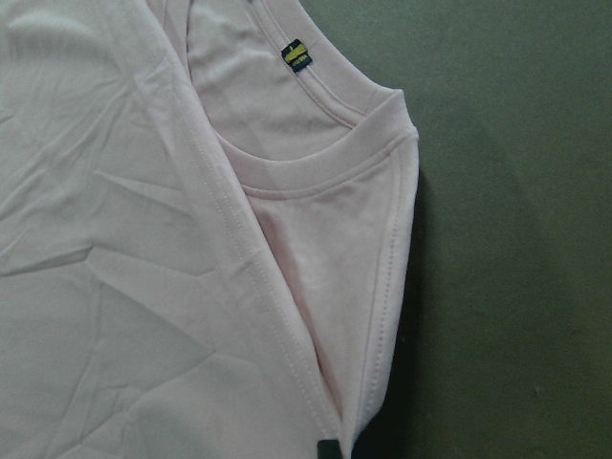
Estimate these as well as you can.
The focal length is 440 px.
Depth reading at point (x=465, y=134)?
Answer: 8.0 in.
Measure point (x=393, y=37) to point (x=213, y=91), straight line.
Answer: 3.9 in.
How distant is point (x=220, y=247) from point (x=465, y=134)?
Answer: 5.1 in.
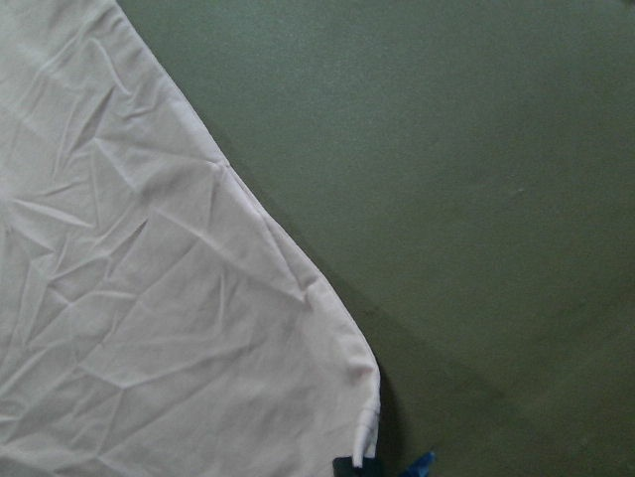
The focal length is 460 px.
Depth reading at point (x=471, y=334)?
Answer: 6.9 in.
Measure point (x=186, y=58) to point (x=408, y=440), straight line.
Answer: 8.0 in.
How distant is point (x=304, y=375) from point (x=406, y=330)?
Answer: 1.8 in.
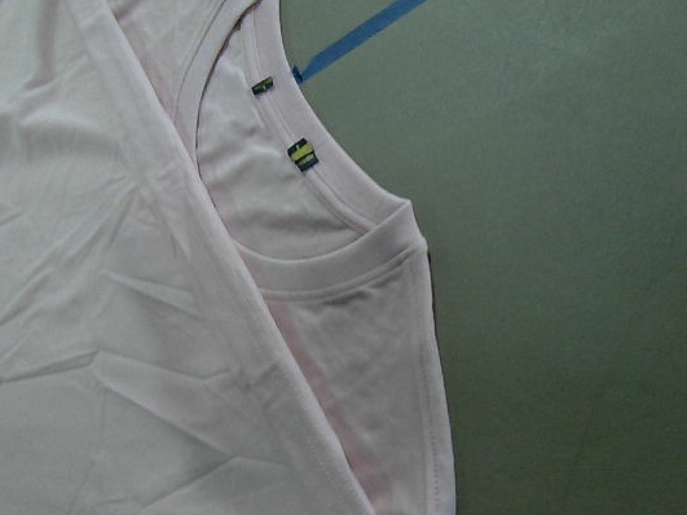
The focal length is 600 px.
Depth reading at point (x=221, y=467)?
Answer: 11.4 in.
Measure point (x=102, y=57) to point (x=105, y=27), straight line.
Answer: 0.8 in.
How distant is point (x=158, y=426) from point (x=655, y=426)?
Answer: 9.1 in.
